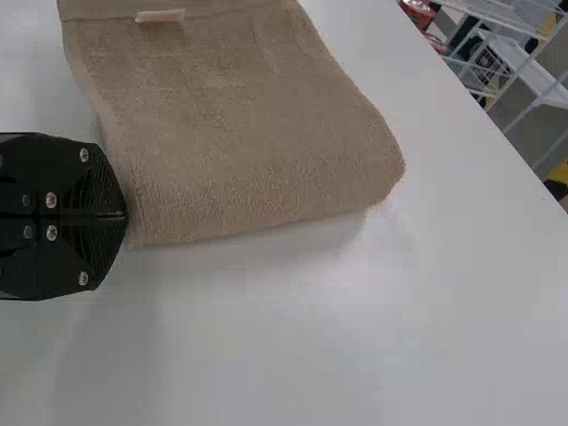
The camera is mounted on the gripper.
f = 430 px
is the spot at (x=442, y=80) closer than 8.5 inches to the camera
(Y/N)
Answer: N.
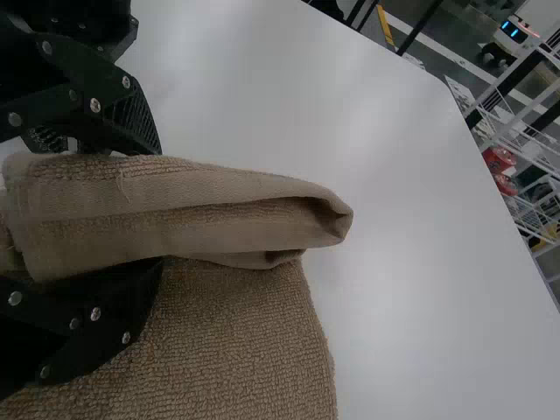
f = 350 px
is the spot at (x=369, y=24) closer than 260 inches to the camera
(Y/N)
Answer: Y.
